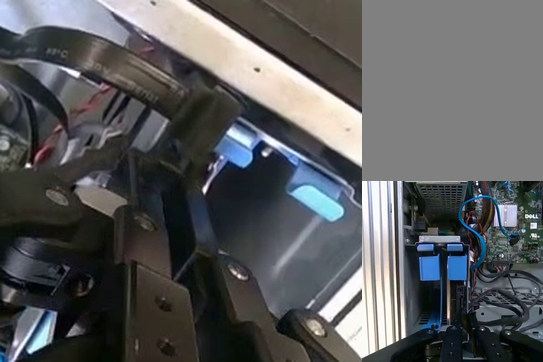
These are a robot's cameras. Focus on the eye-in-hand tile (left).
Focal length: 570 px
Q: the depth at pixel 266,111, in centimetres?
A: about 15.2 centimetres
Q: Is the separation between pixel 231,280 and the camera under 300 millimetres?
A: yep
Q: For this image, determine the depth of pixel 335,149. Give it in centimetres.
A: about 14.6 centimetres
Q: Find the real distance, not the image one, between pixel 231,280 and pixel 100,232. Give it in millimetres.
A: about 29 millimetres
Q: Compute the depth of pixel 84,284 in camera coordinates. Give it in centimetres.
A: about 11.2 centimetres
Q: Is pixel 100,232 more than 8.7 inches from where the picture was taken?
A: nope
